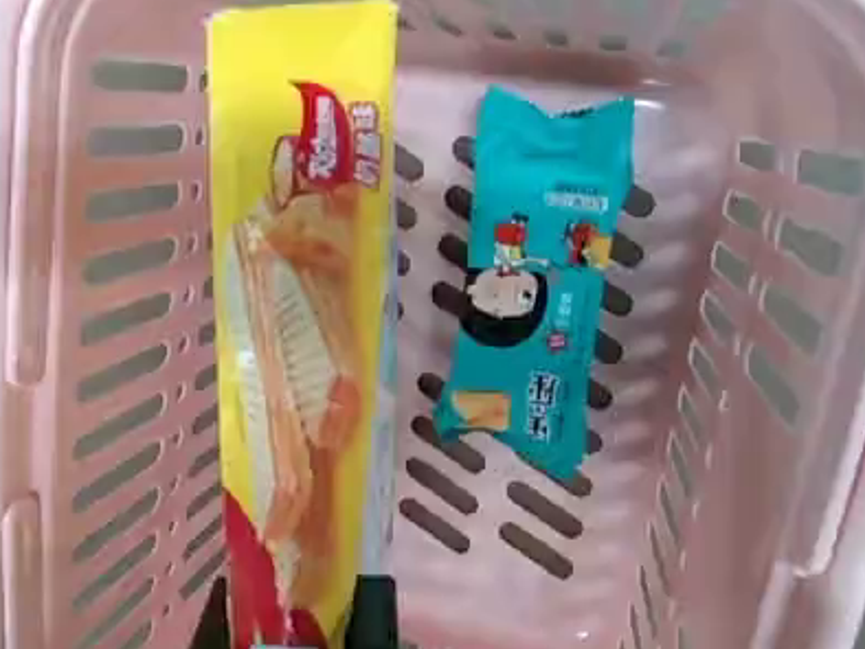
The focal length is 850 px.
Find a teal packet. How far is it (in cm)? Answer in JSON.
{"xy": [552, 174], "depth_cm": 27.2}
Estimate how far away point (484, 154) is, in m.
0.280
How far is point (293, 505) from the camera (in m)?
0.128
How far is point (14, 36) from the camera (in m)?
0.182
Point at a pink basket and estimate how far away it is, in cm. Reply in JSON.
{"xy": [809, 71], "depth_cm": 17.9}
